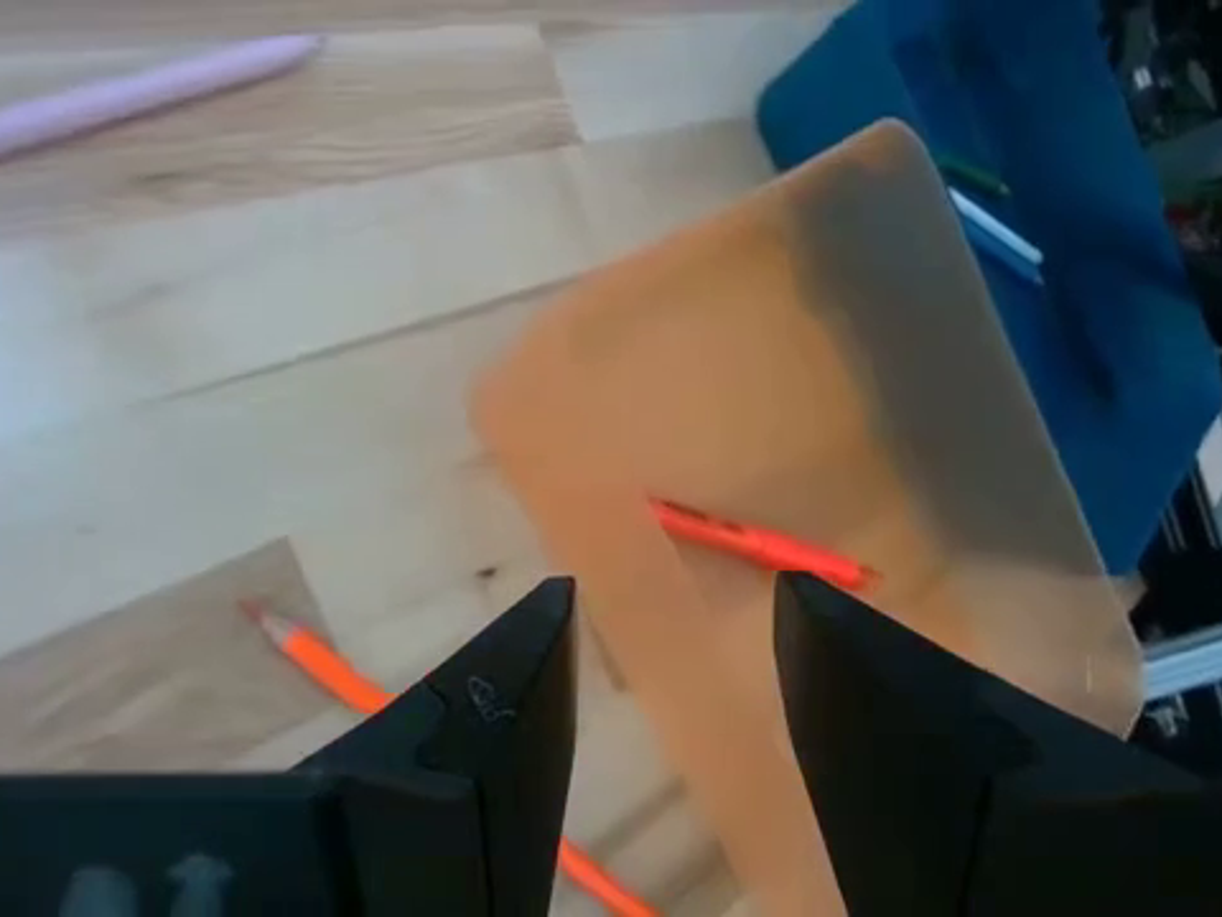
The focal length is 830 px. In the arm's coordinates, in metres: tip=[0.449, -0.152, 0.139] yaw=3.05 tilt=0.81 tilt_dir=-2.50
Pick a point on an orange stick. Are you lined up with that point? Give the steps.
Orange stick: pixel (296, 640)
Where the gripper would land, going straight down: (314, 605)
Offset right in the picture: about -0.004 m
Offset up in the picture: about -0.009 m
Picture right, in the arm's axes = (cos(yaw), sin(yaw)) = (cos(3.05), sin(3.05)) = (-0.996, 0.091)
Picture up, in the arm's axes = (-sin(yaw), cos(yaw)) = (-0.091, -0.996)
Move = offset right * picture right + offset up * picture up = -0.004 * (-0.996, 0.091) + (-0.009) * (-0.091, -0.996) = (0.005, 0.009) m
Goal = tip + move = (0.449, -0.152) + (0.005, 0.009) = (0.454, -0.143) m
Distance to move = sqrt(0.005^2 + 0.009^2) = 0.010 m
Lined up (within 0.02 m)? 0.010 < 0.02, so yes
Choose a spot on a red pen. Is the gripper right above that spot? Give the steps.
Red pen: pixel (772, 548)
Where the gripper would land, going straight down: (314, 605)
Offset right in the picture: about 0.164 m
Offset up in the picture: about 0.020 m
Picture right, in the arm's axes = (cos(yaw), sin(yaw)) = (cos(3.05), sin(3.05)) = (-0.996, 0.091)
Picture up, in the arm's axes = (-sin(yaw), cos(yaw)) = (-0.091, -0.996)
Move = offset right * picture right + offset up * picture up = 0.164 * (-0.996, 0.091) + 0.020 * (-0.091, -0.996) = (-0.165, -0.005) m
Goal = tip + move = (0.449, -0.152) + (-0.165, -0.005) = (0.284, -0.157) m
Distance to move = sqrt((-0.165)^2 + (-0.005)^2) = 0.165 m
Lined up (within 0.02 m)? 0.165 >= 0.02, so no
